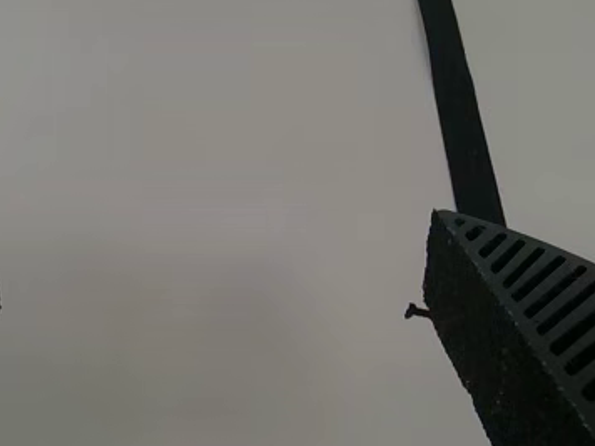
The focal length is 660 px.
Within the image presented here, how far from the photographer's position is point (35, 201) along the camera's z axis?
0.344 meters

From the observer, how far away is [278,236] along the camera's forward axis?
33.7cm

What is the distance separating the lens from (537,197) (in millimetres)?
361

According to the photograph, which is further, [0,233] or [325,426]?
[0,233]

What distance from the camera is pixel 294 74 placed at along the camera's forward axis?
16.43 inches

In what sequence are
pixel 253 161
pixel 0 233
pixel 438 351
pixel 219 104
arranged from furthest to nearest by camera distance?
1. pixel 219 104
2. pixel 253 161
3. pixel 0 233
4. pixel 438 351

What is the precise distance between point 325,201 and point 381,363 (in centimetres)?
9.6

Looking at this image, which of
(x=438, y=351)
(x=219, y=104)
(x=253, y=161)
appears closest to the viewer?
(x=438, y=351)

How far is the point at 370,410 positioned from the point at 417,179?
0.138 metres

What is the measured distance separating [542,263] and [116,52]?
0.379 m

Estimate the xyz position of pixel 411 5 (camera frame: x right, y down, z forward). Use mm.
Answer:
(79, -152, 468)

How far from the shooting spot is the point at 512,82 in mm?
420

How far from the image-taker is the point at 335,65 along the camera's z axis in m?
0.423

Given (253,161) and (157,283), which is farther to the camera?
(253,161)

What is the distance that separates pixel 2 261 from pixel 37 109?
0.113 metres

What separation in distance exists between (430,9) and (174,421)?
1.096 feet

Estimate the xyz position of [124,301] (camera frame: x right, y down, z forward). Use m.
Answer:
(-0.083, 0.038, 0.308)

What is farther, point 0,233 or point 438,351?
point 0,233

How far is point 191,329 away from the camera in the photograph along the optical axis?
0.301 meters

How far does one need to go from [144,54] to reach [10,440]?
259 millimetres

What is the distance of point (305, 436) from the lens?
273 mm

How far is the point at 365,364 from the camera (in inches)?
11.60

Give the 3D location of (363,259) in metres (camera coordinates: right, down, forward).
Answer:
(0.032, 0.018, 0.330)
